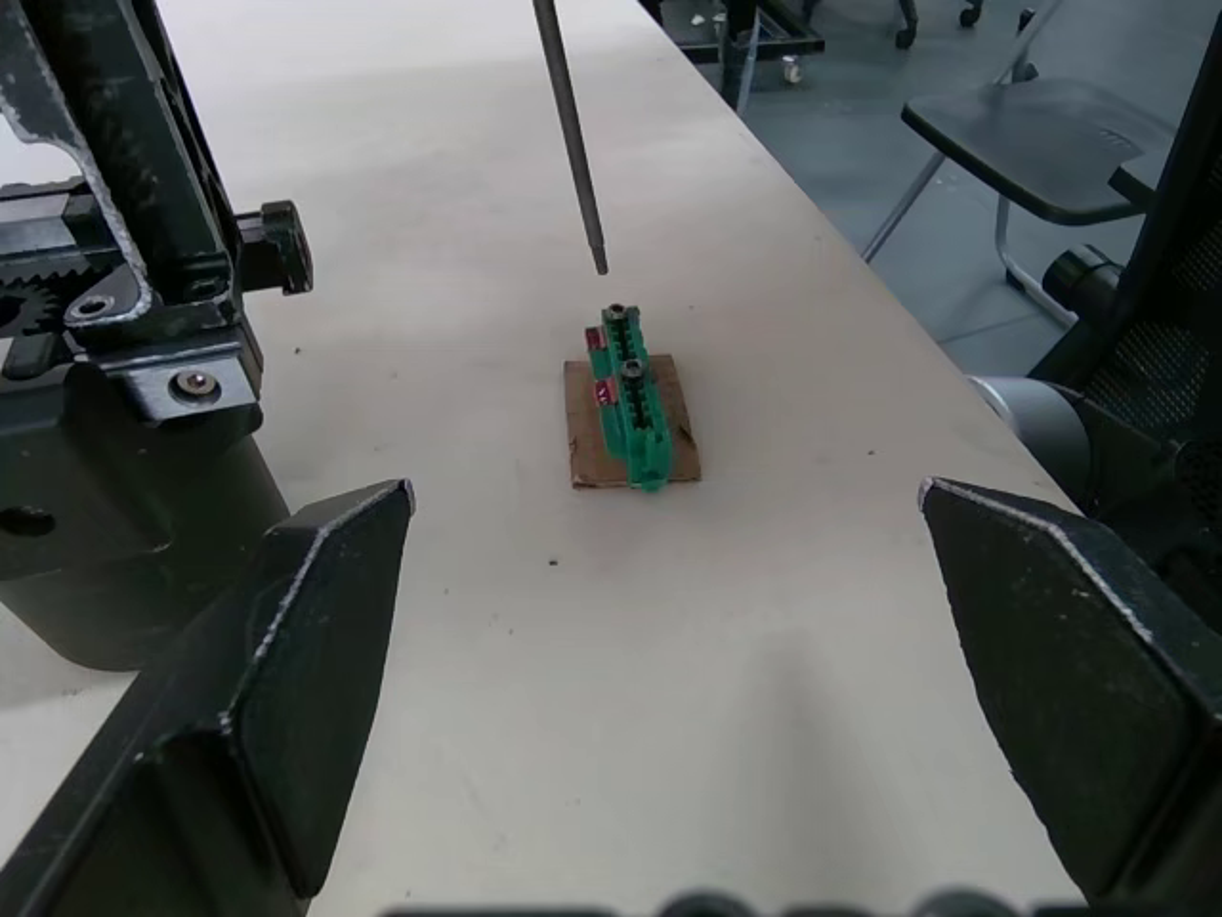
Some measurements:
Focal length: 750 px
Operator: Roughly where is the small black mechanical assembly relative to the camera, in m? Use x right, y down, z forward for the axes and give x, y, z.
Robot: (-0.061, 0.004, 0.097)
